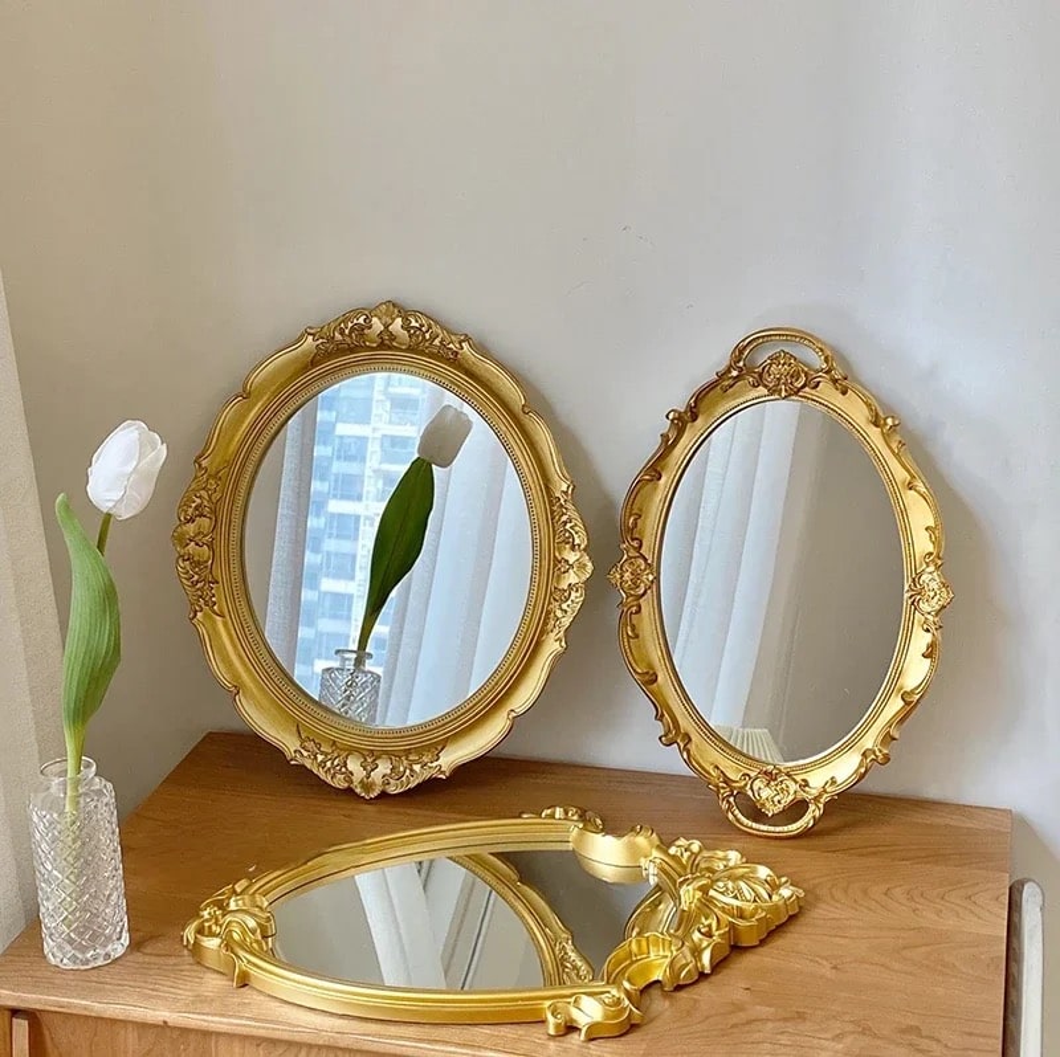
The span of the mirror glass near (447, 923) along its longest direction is 0.25m.
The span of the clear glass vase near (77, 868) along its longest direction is 0.14m.
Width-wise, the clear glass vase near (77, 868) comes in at 0.06m.
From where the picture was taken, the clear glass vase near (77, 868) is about 1.43m away.
